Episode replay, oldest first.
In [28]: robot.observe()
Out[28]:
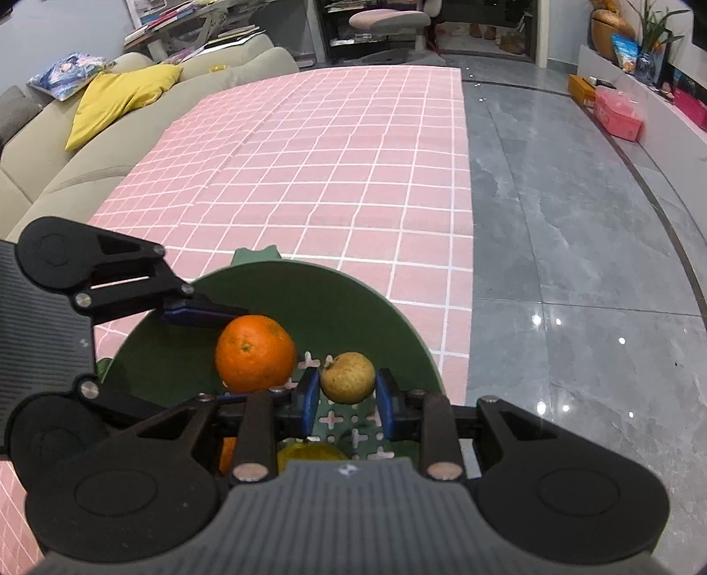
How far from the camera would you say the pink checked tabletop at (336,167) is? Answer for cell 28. 15 inches
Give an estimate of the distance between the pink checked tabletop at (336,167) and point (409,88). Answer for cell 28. 12 inches
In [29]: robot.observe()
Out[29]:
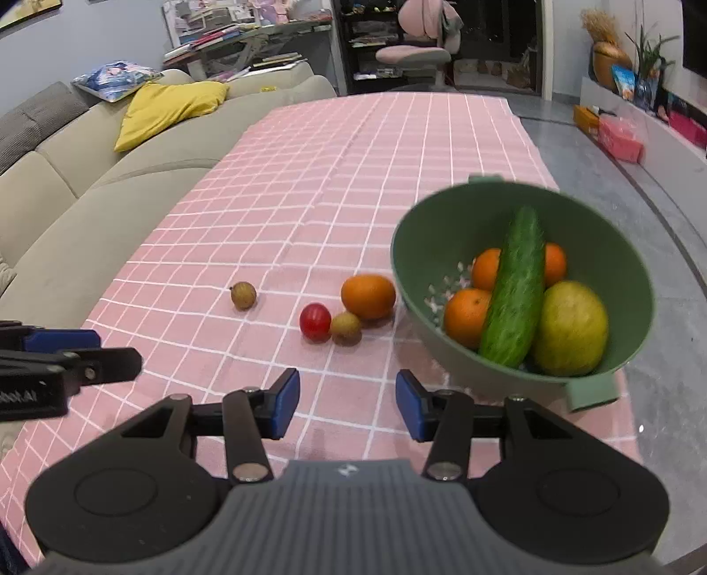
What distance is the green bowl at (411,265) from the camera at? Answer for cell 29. 10 inches
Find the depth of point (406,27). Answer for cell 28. 54 inches
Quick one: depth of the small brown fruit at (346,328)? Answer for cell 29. 10 inches
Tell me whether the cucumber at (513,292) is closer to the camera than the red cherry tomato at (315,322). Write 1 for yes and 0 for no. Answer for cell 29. 1
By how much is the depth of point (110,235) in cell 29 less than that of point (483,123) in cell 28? 27 inches
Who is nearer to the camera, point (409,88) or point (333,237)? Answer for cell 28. point (333,237)
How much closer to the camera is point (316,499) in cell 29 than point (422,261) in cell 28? 9 inches
